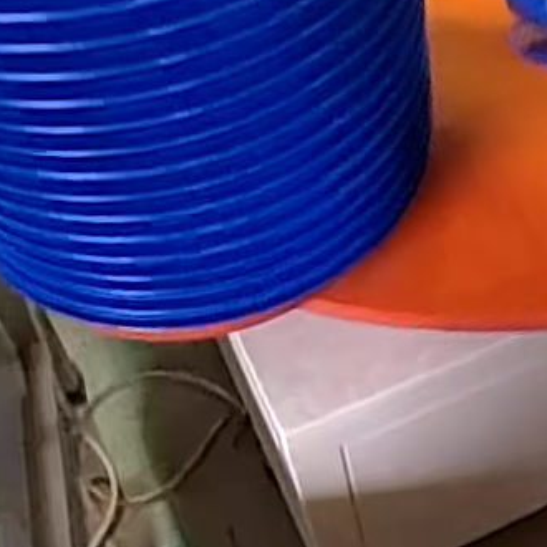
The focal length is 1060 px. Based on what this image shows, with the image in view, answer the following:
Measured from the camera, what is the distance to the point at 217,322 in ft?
2.13

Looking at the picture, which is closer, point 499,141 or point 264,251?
point 264,251

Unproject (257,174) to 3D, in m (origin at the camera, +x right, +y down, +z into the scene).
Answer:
(-0.008, -0.054, 0.578)

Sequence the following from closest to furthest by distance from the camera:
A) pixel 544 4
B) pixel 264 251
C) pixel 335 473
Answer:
pixel 544 4, pixel 264 251, pixel 335 473

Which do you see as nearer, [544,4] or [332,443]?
[544,4]

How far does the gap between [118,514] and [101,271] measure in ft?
2.08

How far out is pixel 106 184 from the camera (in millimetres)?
564

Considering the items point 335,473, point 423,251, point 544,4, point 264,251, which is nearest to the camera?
point 544,4

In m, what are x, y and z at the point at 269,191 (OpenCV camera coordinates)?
(-0.002, -0.046, 0.590)

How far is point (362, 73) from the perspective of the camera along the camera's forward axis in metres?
0.57

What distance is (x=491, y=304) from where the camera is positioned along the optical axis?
2.203 feet

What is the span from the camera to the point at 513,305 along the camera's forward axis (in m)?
0.66

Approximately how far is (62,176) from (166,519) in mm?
699

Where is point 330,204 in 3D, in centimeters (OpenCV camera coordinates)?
(3.4, -4.1, 62.2)

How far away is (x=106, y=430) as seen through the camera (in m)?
1.24

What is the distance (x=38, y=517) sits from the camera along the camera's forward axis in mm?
1123

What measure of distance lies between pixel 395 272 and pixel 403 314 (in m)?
0.03

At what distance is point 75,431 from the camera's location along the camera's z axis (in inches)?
46.21

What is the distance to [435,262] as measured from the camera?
713mm

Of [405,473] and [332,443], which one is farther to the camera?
[405,473]

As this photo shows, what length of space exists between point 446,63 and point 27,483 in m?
0.64

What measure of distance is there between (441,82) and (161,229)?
27.3 centimetres

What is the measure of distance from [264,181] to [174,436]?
70.3 centimetres
